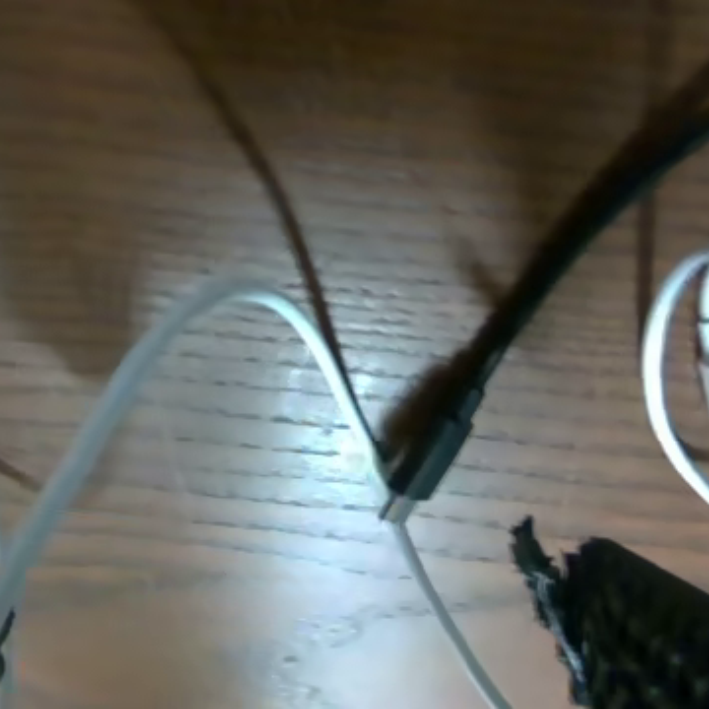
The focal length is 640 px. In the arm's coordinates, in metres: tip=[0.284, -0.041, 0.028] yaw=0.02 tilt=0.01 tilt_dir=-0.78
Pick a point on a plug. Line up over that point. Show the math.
Plug: at (424, 463)
Going straight down, the gripper lands at: (276, 431)
Gap right in the image ≈ 0.029 m
Gap up in the image ≈ -0.004 m
Image right, in the arm's axes = (cos(yaw), sin(yaw)) = (cos(0.02), sin(0.02)) = (1.000, 0.020)
Image up, in the arm's axes = (-sin(yaw), cos(yaw)) = (-0.020, 1.000)
Move = gap right * image right + gap up * image up = 0.029 * (1.000, 0.020) + (-0.004) * (-0.020, 1.000) = (0.029, -0.003) m
Goal = tip + move = (0.284, -0.041) + (0.029, -0.003) = (0.313, -0.044) m
Distance to move = sqrt(0.029^2 + (-0.003)^2) = 0.029 m
Lined up before moving (within 0.02 m)? 0.029 >= 0.02, so no
